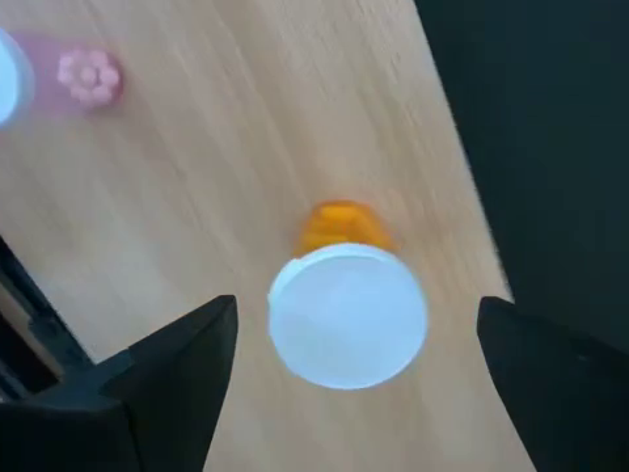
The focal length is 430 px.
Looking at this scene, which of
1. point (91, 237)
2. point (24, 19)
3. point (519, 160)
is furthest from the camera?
point (519, 160)

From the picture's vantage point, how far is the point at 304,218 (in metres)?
0.181

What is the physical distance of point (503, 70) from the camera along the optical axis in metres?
0.199

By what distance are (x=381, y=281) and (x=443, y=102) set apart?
0.090 m

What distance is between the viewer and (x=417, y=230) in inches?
7.13

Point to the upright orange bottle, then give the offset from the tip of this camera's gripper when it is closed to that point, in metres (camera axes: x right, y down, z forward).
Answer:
(347,304), offset (-0.003, -0.003, -0.001)

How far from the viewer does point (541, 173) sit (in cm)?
21.6

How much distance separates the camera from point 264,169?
174mm

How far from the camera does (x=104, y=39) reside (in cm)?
16.0

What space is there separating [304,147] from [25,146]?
0.376ft

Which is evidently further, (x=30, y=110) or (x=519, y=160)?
(x=519, y=160)

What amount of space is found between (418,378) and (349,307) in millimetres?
120

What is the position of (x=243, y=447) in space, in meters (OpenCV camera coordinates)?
(-0.038, 0.114, 0.227)

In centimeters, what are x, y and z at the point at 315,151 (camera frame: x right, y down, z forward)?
(0.0, -3.4, 17.1)

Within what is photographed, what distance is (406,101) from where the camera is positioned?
0.163m

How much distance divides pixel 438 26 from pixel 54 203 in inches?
7.37

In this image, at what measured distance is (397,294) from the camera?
0.355 feet

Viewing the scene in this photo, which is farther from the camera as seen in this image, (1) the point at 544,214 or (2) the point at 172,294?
(1) the point at 544,214
